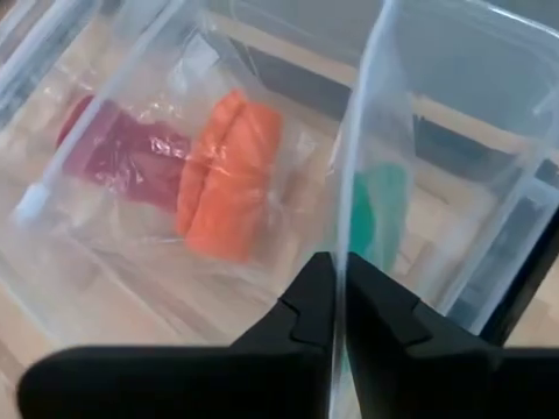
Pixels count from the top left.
| estimated depth of point (2, 49) (metres) | 0.411 |
| estimated depth of point (433, 265) (metres) | 0.242 |
| estimated depth of point (191, 255) (metres) | 0.296 |
| estimated depth of point (147, 242) (metres) | 0.310 |
| estimated depth of point (223, 329) (metres) | 0.275 |
